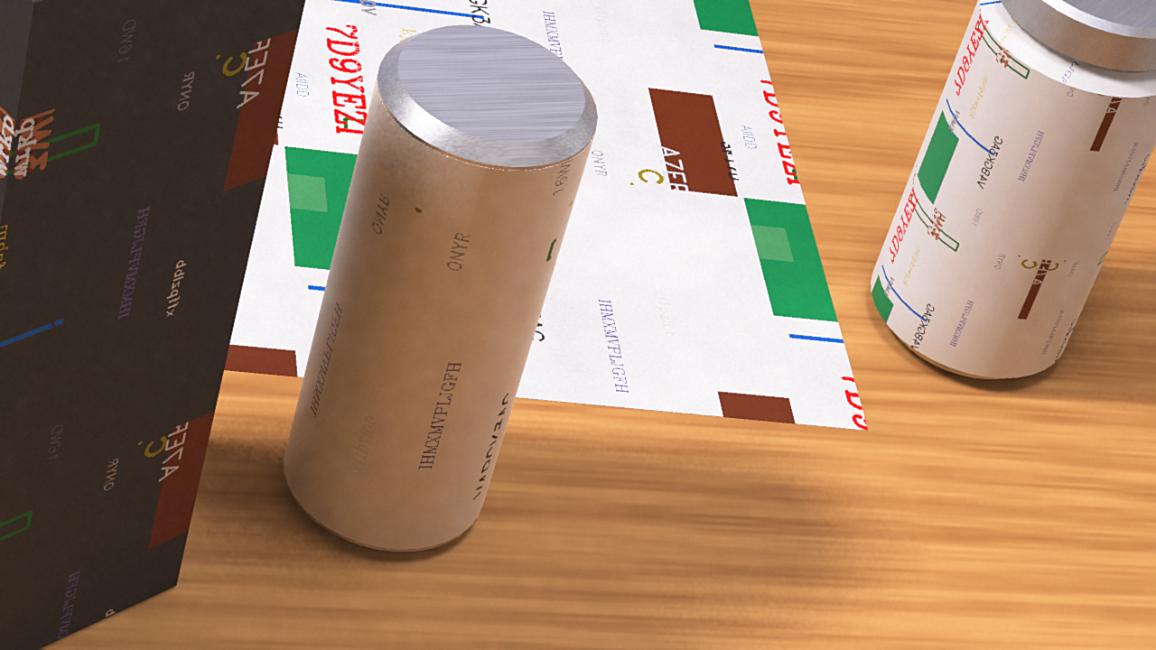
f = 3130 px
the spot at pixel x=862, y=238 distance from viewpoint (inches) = 37.4
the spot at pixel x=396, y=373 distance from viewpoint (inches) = 29.8
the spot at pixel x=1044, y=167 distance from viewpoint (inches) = 33.7
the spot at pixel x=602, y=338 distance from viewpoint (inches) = 34.8
